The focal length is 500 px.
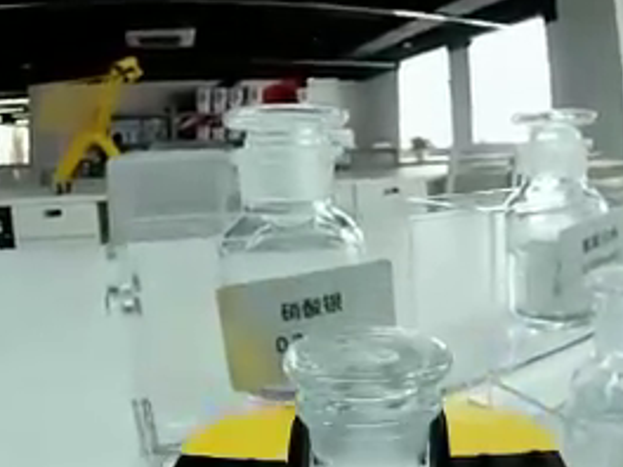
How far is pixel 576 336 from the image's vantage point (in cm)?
15.6

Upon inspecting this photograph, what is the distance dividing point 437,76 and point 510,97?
81.3cm

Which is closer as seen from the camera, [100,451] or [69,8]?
[100,451]

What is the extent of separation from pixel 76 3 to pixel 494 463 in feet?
17.276

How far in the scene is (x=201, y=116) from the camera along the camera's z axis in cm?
515.0

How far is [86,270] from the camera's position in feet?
2.053

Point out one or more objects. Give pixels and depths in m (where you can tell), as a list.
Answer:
- clear acrylic reagent rack (482, 357)
- clear glass reagent bottle (366, 404)
- larger labelled bottle (293, 227): 0.141 m

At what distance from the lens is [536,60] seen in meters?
4.513

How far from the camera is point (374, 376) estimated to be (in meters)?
0.099

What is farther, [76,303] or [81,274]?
[81,274]

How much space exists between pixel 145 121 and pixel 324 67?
208.8cm

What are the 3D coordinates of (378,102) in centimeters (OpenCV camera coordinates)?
(71.3, -139.7, 517.4)

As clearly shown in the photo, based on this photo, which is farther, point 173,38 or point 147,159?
point 173,38

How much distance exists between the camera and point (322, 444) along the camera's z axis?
10.0 cm

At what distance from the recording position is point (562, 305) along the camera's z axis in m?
0.163

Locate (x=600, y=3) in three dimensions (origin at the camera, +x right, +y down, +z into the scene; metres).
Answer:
(2.495, -1.945, 3.452)

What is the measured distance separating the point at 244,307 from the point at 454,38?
545.0 cm

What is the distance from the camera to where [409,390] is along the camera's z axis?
3.76 inches
